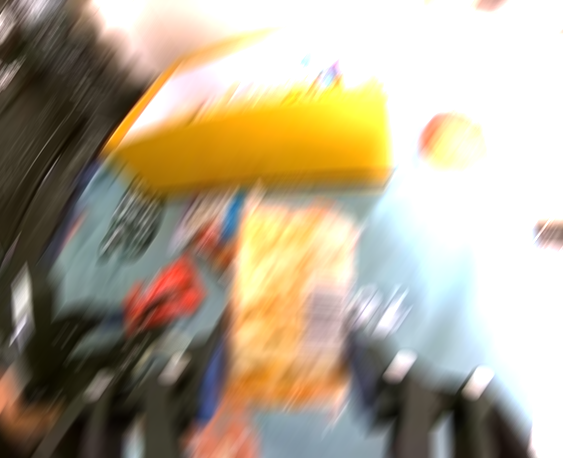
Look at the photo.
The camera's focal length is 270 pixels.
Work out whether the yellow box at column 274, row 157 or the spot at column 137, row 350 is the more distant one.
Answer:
yellow box at column 274, row 157
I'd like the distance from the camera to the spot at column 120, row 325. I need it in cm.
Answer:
27.7
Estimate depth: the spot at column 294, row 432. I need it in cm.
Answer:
17.5
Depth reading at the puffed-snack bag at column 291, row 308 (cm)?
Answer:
9.5
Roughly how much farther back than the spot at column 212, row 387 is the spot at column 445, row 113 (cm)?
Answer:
13.9
